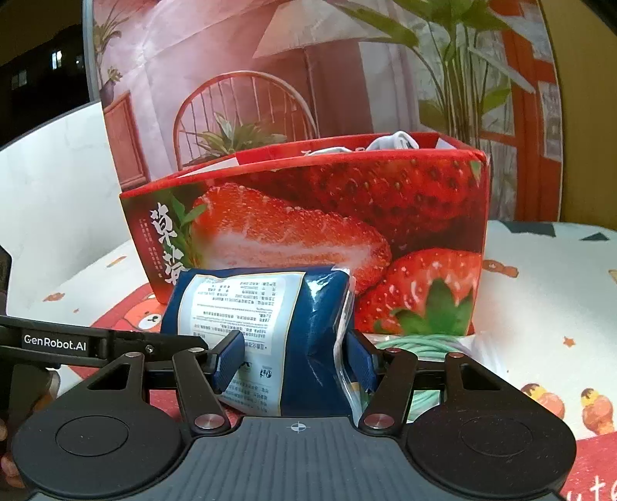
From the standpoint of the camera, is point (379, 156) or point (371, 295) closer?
point (379, 156)

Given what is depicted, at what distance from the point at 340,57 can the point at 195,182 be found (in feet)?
1.485

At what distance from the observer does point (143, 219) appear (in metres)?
0.245

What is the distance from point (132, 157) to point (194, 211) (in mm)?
792

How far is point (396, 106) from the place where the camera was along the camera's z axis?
46.2cm

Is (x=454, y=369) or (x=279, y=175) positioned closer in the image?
(x=454, y=369)

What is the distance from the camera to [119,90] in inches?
26.22

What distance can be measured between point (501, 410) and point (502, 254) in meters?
0.296

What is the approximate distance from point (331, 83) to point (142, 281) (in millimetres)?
493

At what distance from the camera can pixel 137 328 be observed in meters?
0.269

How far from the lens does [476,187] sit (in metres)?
0.134

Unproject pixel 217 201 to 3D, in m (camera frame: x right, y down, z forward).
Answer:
(-0.059, -0.050, 0.203)

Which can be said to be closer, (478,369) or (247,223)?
(478,369)

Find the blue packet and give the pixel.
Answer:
(262, 331)

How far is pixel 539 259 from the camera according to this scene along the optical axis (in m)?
0.247

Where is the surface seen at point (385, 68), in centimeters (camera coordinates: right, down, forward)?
(16.5, -37.6, 42.9)

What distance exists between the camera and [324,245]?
189 mm

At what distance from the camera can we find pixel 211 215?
0.692 ft
